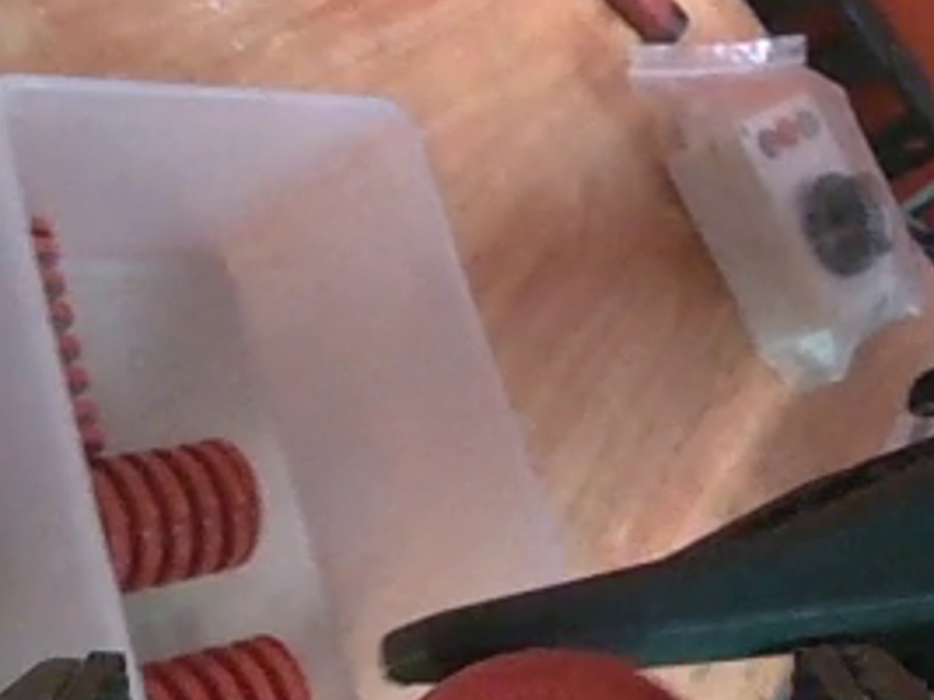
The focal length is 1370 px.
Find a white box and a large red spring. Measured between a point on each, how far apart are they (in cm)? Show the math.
White box: at (264, 267), depth ≈ 35.5 cm
Large red spring: at (180, 509), depth ≈ 28.6 cm
Gap in the image plane ≈ 4.9 cm
Depth gap = 35.5 - 28.6 = 6.9 cm
Total distance = √(gap in the image plane² + depth gap²) = √(4.9² + 6.9²) = 8.5 cm
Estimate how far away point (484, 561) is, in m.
0.302
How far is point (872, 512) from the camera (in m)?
0.117
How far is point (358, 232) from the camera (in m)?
0.327
